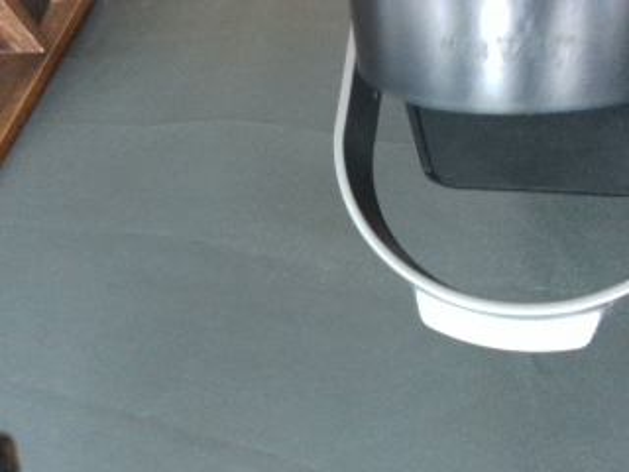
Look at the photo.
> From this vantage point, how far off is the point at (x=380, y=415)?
Maybe 0.392 m.
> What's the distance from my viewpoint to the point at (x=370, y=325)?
0.426 m from the camera.
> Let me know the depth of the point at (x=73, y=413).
Close to 0.447 m.
